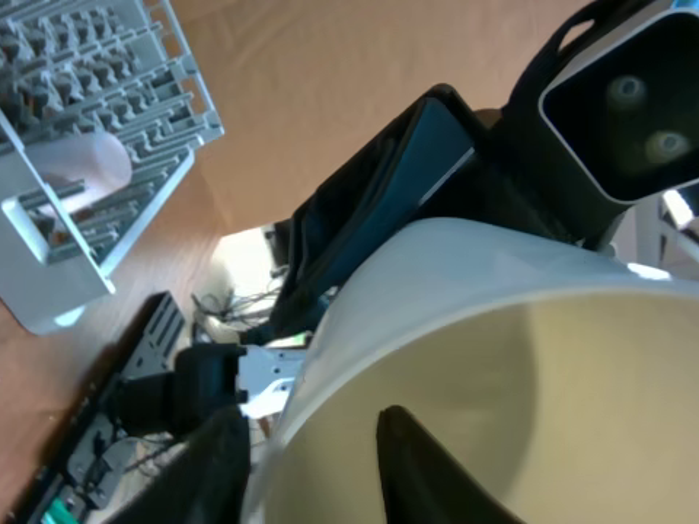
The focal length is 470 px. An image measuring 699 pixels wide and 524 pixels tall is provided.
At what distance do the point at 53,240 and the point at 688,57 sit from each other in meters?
0.428

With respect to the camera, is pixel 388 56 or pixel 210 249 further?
pixel 210 249

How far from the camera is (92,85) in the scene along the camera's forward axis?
581mm

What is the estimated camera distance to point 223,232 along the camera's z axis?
3.190 ft

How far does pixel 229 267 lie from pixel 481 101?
229.4 cm

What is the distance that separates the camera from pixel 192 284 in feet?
2.556

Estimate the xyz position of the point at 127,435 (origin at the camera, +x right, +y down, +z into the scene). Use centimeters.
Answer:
(-23.8, 18.7, 48.6)

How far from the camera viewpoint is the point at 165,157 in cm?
67.7

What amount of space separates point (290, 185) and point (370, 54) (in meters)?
0.285

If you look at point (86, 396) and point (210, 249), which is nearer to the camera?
point (86, 396)

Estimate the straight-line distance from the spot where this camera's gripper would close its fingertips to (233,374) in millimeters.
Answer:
383

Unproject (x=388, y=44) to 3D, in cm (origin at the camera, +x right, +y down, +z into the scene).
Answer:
(6.4, -36.9, 80.9)

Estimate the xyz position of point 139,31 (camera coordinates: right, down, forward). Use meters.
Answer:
(-0.312, -0.343, 0.673)

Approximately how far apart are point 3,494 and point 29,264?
188 mm

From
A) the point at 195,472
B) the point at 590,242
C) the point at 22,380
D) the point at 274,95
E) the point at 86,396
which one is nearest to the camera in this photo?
the point at 195,472

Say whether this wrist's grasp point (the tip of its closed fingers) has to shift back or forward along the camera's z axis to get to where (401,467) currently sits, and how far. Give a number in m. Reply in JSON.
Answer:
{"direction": "back", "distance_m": 0.020}

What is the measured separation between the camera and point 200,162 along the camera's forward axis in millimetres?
925

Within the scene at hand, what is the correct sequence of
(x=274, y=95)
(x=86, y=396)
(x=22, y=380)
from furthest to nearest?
(x=274, y=95) → (x=86, y=396) → (x=22, y=380)

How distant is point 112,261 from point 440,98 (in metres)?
0.482

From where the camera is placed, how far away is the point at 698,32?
0.375 ft

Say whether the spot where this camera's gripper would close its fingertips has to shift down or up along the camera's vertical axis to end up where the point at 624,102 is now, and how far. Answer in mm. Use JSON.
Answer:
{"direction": "up", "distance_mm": 77}

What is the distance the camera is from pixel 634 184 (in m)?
0.141

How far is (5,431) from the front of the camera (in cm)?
37.0

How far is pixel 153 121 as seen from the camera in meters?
0.681

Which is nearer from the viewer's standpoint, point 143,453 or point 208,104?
point 143,453

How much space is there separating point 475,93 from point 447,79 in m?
0.056

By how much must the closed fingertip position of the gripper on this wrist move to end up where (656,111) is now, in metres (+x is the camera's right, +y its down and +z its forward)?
(0.088, -0.073, 0.034)
